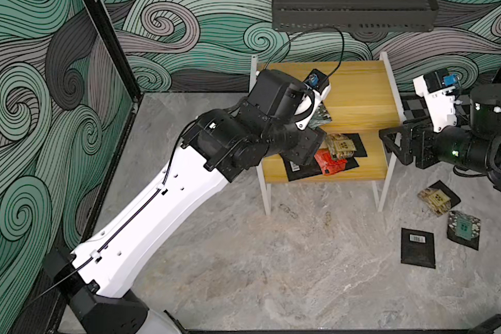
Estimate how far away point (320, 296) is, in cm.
83.6
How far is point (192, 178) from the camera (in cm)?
43.5
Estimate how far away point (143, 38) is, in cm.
112.9
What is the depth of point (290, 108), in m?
0.511
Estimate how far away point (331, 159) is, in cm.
86.3
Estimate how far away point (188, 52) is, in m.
1.158
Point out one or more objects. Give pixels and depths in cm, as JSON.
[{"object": "black tea bag with barcode", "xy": [417, 247], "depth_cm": 90.5}, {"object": "jasmine tea bag", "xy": [464, 229], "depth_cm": 92.9}, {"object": "oolong tea bag on shelf top", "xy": [435, 200], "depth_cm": 97.6}, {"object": "black tea bag", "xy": [314, 168], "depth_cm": 85.2}]
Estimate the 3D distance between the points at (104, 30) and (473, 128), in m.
0.998
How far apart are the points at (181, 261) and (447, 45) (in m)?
0.951
